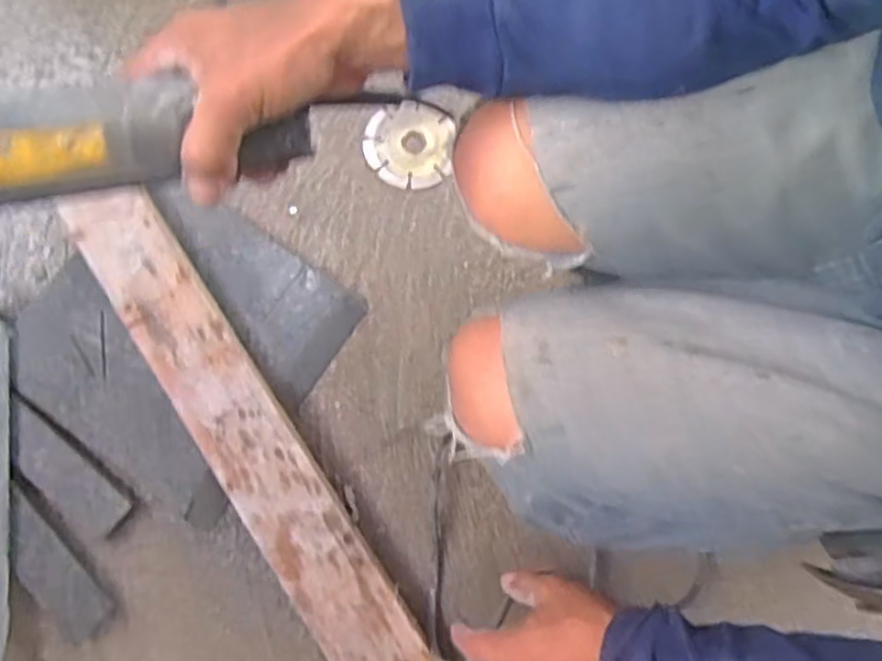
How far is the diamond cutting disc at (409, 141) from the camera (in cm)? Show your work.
Endpoints: (361, 145), (452, 145)
True span ≈ 10.0 cm
Span in the image = 452 − 361 = 91 px
Focal length ≈ 680 px
Depth = focal length × true span ÷ span in the image = 680 × 10.0 ÷ 91 = 74.7 cm
